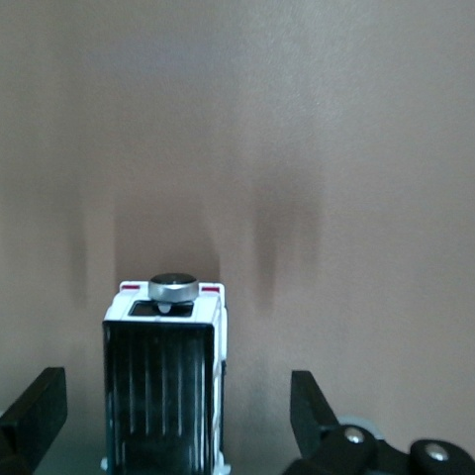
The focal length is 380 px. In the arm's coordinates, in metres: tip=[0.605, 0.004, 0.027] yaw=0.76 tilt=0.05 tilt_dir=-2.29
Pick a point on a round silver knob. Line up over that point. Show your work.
Round silver knob: pixel (174, 286)
Spot straight below the gripper: (182, 378)
Error right in the image ≈ -0.002 m
Error up in the image ≈ 0.042 m
Image right, in the arm's axes = (cos(yaw), sin(yaw)) = (cos(0.76), sin(0.76)) = (0.725, 0.689)
Image up, in the arm's axes = (-sin(yaw), cos(yaw)) = (-0.689, 0.725)
Move = error right × image right + error up × image up = -0.002 × (0.725, 0.689) + 0.042 × (-0.689, 0.725) = (-0.030, 0.029) m
Goal = tip + move = (0.605, 0.004) + (-0.030, 0.029) = (0.575, 0.033) m
Distance to move = √((-0.030)² + 0.029²) = 0.042 m
Lined up before moving (within 0.02 m)? 0.042 ≥ 0.02, so no
